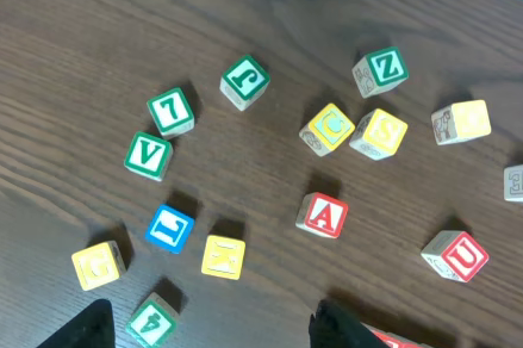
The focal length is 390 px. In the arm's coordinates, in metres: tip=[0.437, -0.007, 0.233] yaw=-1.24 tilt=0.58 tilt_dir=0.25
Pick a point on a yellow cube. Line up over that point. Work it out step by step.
Yellow cube: at (222, 260)
Spot straight below the gripper: (193, 259)
Gap right in the picture ≈ 0.022 m
Gap up in the picture ≈ 0.001 m
Picture right, in the arm's axes = (cos(yaw), sin(yaw)) = (cos(-1.24), sin(-1.24)) = (0.325, -0.946)
Picture up, in the arm's axes = (-sin(yaw), cos(yaw)) = (0.946, 0.325)
Move = gap right · picture right + gap up · picture up = 0.022 · (0.325, -0.946) + 0.001 · (0.946, 0.325) = (0.008, -0.020) m
Goal = tip + move = (0.437, -0.007) + (0.008, -0.020) = (0.445, -0.027) m
Length of the move = √(0.008² + (-0.020)²) = 0.022 m
Lined up before the move (within 0.02 m)? 0.022 ≥ 0.02, so no
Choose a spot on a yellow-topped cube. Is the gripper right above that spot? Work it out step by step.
Yellow-topped cube: at (97, 261)
Spot straight below the gripper: (193, 259)
Gap right in the picture ≈ -0.075 m
Gap up in the picture ≈ -0.001 m
Picture right, in the arm's axes = (cos(yaw), sin(yaw)) = (cos(-1.24), sin(-1.24)) = (0.325, -0.946)
Picture up, in the arm's axes = (-sin(yaw), cos(yaw)) = (0.946, 0.325)
Move = gap right · picture right + gap up · picture up = -0.075 · (0.325, -0.946) + (-0.001) · (0.946, 0.325) = (-0.025, 0.071) m
Goal = tip + move = (0.437, -0.007) + (-0.025, 0.071) = (0.412, 0.064) m
Length of the move = √((-0.025)² + 0.071²) = 0.075 m
Lined up (within 0.02 m)? 0.075 ≥ 0.02, so no
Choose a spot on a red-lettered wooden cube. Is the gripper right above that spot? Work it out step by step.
Red-lettered wooden cube: at (454, 255)
Spot straight below the gripper: (193, 259)
Gap right in the picture ≈ 0.209 m
Gap up in the picture ≈ 0.004 m
Picture right, in the arm's axes = (cos(yaw), sin(yaw)) = (cos(-1.24), sin(-1.24)) = (0.325, -0.946)
Picture up, in the arm's axes = (-sin(yaw), cos(yaw)) = (0.946, 0.325)
Move = gap right · picture right + gap up · picture up = 0.209 · (0.325, -0.946) + 0.004 · (0.946, 0.325) = (0.072, -0.196) m
Goal = tip + move = (0.437, -0.007) + (0.072, -0.196) = (0.509, -0.203) m
Length of the move = √(0.072² + (-0.196)²) = 0.209 m
Lined up (within 0.02 m)? 0.209 ≥ 0.02, so no
